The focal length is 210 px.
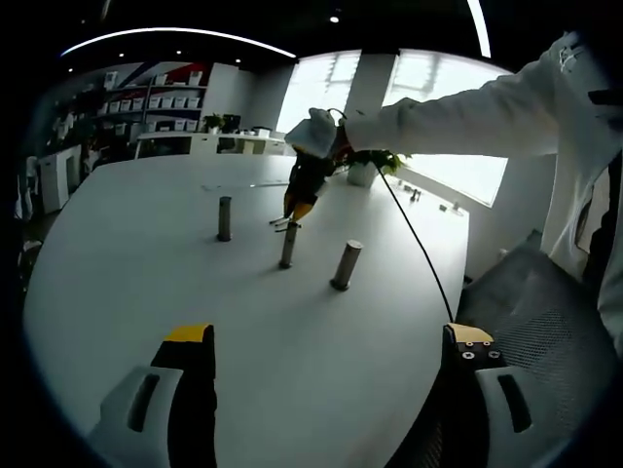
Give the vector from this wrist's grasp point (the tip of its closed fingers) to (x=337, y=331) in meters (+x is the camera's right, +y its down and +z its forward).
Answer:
(0.011, 0.039, 0.085)

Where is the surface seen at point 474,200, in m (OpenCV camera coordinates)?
(1.663, -0.421, 1.799)

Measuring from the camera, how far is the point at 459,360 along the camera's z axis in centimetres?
6.4

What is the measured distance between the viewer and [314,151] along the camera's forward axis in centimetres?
29.7

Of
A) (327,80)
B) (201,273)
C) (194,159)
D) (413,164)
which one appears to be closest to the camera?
(201,273)

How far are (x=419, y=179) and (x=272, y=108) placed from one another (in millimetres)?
3566

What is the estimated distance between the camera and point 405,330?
221 mm

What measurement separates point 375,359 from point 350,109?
10.370 feet

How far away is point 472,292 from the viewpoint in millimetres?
304

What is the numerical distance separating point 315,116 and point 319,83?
3711 mm

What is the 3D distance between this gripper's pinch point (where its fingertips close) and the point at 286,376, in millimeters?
71

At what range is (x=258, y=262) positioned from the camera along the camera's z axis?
268mm

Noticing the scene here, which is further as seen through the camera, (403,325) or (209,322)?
(403,325)

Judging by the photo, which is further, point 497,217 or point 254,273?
point 497,217

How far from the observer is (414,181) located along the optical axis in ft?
7.399

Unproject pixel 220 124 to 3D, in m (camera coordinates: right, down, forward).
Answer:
(-1.588, -1.757, 2.527)

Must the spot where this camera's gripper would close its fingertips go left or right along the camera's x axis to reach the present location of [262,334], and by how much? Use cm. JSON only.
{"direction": "left", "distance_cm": 6.1}

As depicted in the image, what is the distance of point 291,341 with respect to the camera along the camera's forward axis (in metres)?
0.176

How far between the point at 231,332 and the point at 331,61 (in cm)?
405.8

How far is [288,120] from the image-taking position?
141.21 inches

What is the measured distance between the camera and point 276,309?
0.207 metres

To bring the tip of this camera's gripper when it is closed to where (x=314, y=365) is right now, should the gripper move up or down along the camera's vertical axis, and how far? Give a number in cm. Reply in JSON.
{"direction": "down", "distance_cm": 5.4}

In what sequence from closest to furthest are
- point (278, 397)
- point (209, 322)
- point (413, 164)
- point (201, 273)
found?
point (278, 397)
point (209, 322)
point (201, 273)
point (413, 164)

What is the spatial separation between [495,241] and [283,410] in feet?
8.193

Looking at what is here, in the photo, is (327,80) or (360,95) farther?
(327,80)

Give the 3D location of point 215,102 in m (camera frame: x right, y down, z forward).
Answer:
(-2.623, -3.291, 3.688)

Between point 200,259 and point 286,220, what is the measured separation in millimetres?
202
